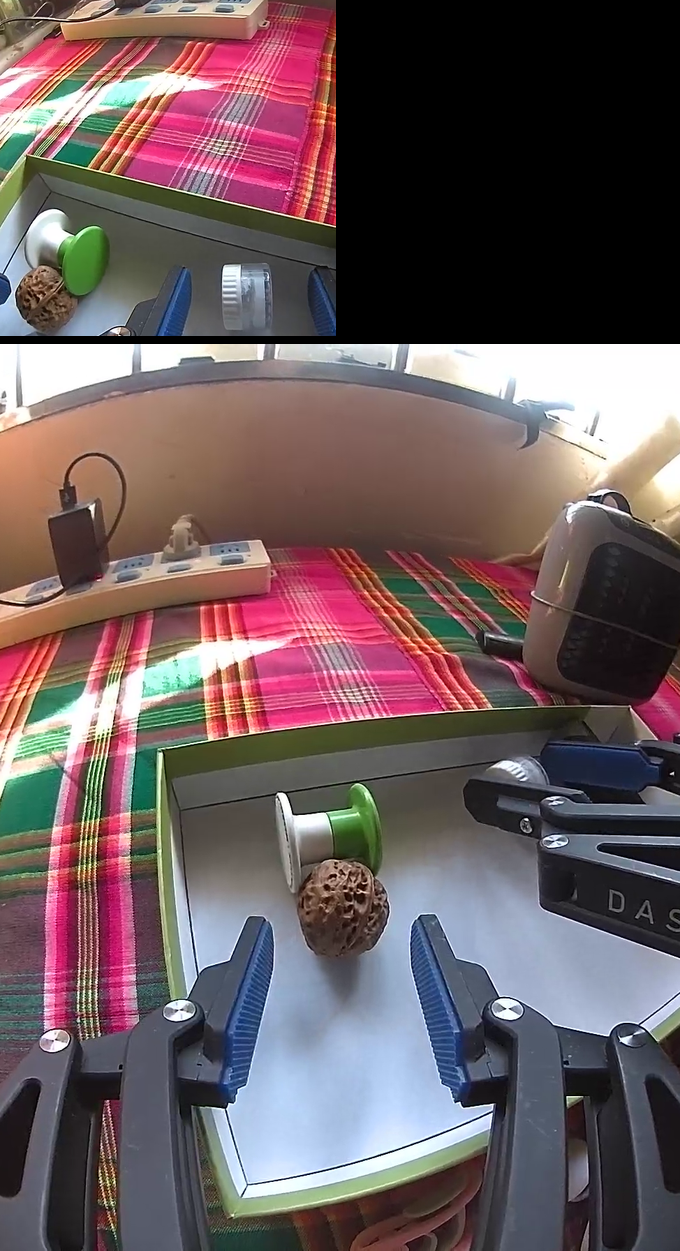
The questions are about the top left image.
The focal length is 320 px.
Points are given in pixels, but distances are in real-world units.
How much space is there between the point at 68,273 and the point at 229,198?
90 millimetres

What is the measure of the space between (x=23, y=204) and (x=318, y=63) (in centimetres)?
24.6

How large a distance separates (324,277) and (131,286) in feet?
0.30

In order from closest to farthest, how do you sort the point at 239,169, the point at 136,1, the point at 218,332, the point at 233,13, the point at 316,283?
the point at 316,283, the point at 218,332, the point at 239,169, the point at 233,13, the point at 136,1

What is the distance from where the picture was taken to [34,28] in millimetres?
471

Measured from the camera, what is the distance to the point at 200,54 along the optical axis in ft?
0.89

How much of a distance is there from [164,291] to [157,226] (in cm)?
6.4

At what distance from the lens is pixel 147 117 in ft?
0.74

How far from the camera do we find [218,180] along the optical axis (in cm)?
17.3

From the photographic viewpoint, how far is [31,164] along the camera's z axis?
0.18 metres

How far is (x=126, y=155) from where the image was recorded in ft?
0.67

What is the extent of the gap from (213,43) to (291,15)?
11.0 centimetres

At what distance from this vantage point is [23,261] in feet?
0.55

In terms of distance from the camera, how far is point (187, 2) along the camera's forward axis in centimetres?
31.3

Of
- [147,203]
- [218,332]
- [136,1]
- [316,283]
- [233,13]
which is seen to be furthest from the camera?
[136,1]

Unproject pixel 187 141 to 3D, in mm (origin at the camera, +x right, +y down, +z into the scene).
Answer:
(12, -17, 200)

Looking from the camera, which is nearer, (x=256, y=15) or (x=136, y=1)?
(x=256, y=15)

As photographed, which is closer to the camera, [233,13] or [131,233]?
[131,233]

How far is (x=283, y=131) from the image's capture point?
0.19 metres

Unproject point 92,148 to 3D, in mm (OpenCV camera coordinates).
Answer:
(-53, -14, 217)

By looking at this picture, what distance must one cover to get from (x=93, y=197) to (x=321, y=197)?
0.12 metres

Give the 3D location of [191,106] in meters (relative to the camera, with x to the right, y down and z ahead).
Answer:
(0.016, -0.044, 0.222)

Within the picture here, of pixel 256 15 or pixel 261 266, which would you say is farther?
pixel 256 15
